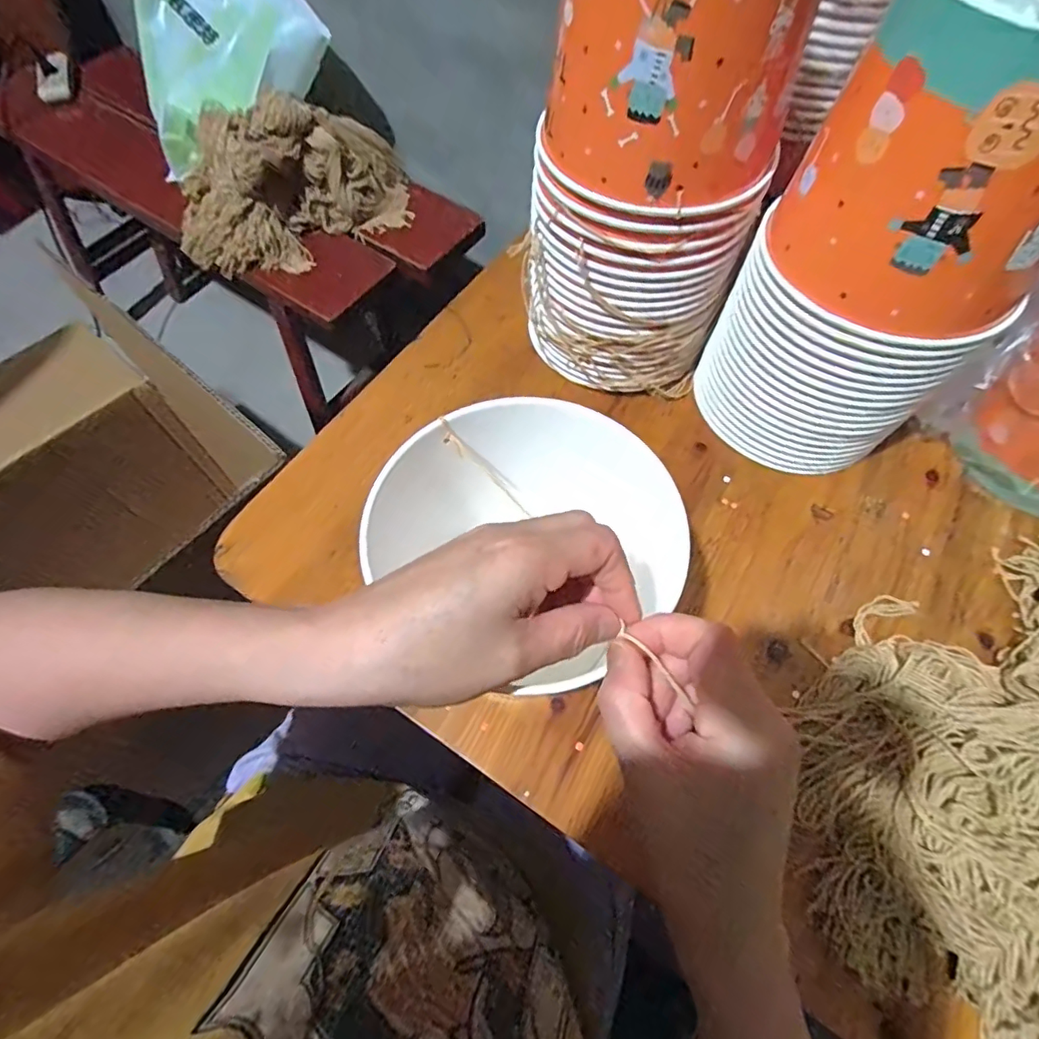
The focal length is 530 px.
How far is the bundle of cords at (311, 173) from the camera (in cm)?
82.2
